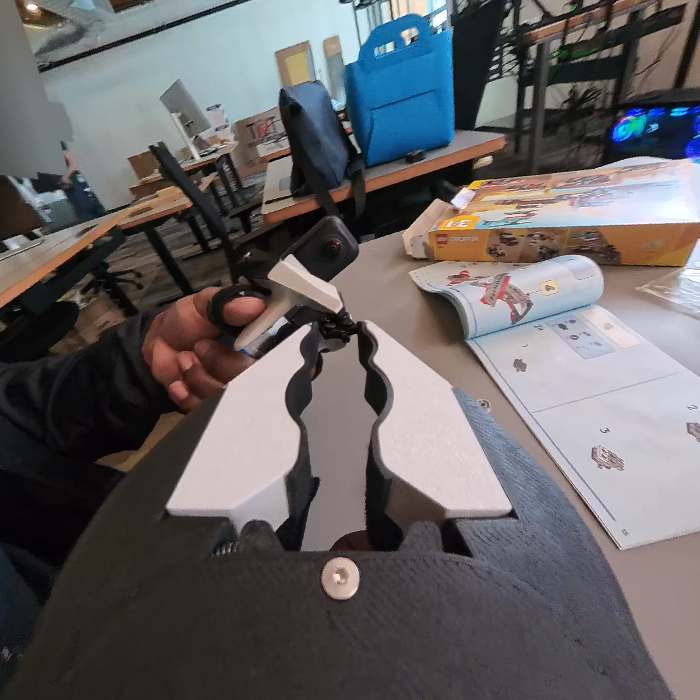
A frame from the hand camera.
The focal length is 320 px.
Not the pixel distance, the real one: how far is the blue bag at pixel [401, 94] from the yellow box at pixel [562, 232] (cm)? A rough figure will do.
85
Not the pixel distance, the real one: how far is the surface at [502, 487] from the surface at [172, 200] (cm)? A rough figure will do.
301
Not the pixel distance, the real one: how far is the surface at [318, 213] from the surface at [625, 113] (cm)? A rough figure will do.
212
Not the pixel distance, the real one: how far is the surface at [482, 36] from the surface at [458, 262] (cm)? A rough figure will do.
117
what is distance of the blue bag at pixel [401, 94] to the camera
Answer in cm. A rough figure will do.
96
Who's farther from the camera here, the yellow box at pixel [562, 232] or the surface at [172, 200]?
surface at [172, 200]
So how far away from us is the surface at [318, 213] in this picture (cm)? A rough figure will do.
111
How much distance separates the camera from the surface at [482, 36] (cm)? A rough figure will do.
111
